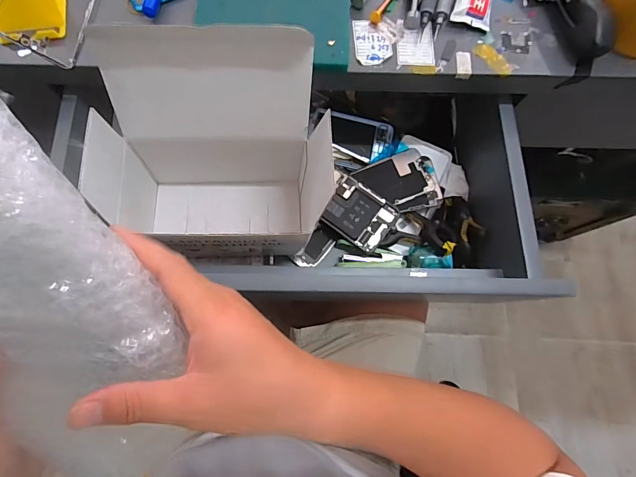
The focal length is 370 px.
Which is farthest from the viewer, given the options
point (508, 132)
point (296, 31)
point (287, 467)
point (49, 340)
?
point (508, 132)

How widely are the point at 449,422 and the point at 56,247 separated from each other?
0.940 ft

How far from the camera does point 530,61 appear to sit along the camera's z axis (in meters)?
0.41

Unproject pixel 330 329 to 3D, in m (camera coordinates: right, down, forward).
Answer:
(0.015, 0.132, 0.554)

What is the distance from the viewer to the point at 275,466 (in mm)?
359

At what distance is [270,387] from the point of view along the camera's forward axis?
0.746 ft

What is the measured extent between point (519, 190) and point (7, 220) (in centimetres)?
46.4

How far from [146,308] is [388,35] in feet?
1.23

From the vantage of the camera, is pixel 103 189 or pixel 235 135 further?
pixel 235 135

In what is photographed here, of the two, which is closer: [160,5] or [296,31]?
[296,31]

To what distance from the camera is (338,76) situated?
390 mm

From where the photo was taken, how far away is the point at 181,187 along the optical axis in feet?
1.56

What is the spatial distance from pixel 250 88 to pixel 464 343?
3.119ft

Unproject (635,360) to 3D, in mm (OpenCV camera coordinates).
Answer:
(842, 321, 1101)

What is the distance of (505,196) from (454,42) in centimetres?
18.4

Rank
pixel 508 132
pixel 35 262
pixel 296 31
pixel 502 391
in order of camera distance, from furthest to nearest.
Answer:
pixel 502 391 → pixel 508 132 → pixel 296 31 → pixel 35 262

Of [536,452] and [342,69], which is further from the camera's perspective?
[342,69]

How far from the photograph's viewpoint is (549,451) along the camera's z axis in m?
0.33

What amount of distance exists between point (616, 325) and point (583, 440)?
32.1 centimetres

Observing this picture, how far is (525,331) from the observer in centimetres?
110.1

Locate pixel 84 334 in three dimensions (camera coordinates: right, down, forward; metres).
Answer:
(-0.135, 0.055, 0.201)

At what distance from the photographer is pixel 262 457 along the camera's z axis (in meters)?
0.38

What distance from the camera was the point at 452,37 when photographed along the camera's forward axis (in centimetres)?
41.3
